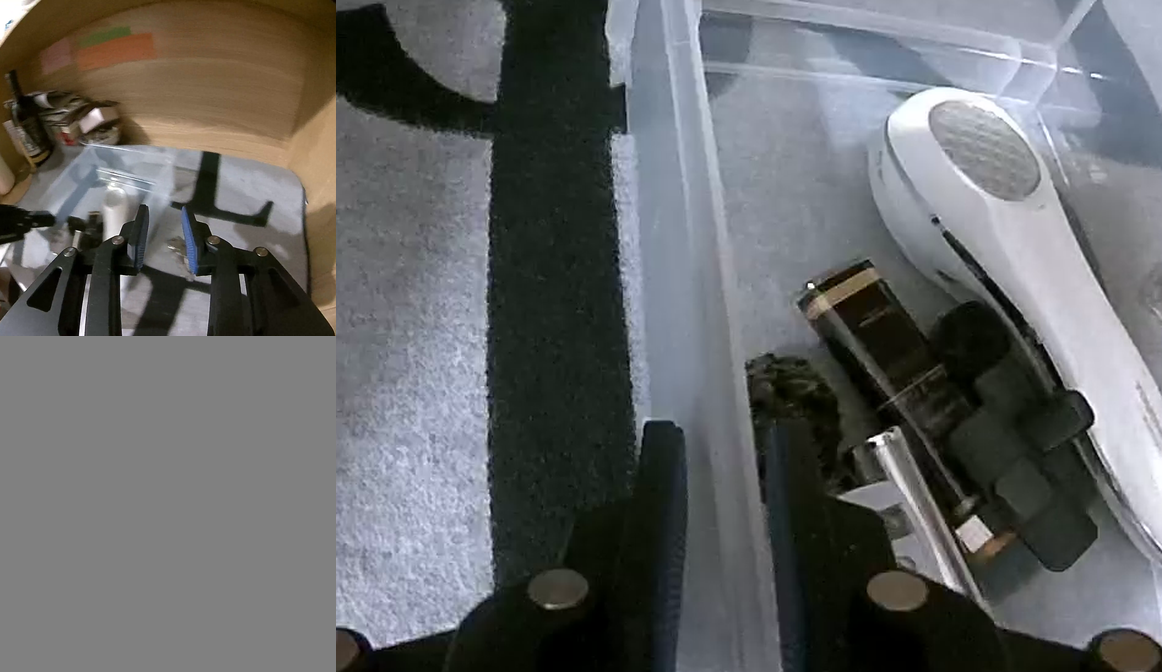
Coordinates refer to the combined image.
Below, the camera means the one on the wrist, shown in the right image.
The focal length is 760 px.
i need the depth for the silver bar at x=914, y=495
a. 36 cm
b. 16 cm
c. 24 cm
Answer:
b.
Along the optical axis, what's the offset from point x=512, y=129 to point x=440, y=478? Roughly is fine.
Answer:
-4 cm
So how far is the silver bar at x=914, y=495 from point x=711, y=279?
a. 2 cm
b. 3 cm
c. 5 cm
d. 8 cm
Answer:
d.
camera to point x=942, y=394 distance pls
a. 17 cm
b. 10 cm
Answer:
a.
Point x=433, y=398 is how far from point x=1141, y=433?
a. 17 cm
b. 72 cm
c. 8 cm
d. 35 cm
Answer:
a.
